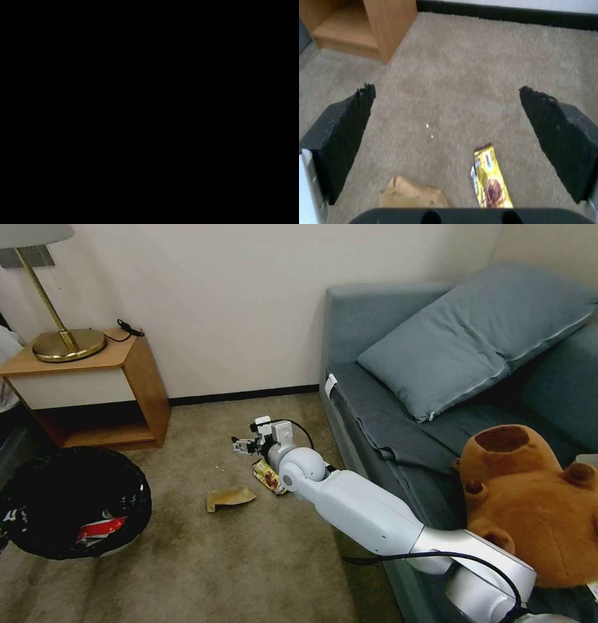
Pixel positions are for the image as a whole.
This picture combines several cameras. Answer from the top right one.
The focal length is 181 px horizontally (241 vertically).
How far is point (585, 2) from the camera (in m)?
0.646
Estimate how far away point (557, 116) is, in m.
0.090
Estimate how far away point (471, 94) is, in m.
0.598
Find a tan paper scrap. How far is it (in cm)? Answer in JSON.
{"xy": [411, 192], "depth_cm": 43.3}
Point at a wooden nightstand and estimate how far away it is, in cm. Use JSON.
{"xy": [367, 6], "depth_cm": 60.3}
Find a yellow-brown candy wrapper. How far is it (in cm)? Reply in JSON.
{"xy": [490, 179], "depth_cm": 43.2}
